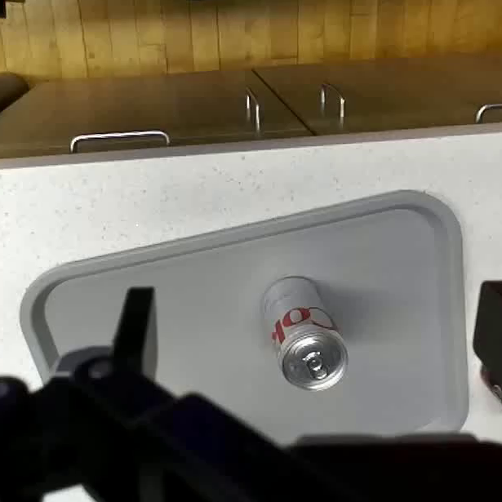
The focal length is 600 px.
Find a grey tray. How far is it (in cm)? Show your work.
Position in the image: (395, 264)
Opposite edges: (25, 338), (464, 308)
Apparent size = √((464 - 25)² + (338 - 308)²) = 440 px
Physical size ≈ 42.0 cm
Depth = focal length × physical size / apparent size = 600 × 42.0 / 440 = 57.3 cm
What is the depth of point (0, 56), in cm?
129.9
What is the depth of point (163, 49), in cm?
130.8
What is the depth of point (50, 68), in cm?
131.3
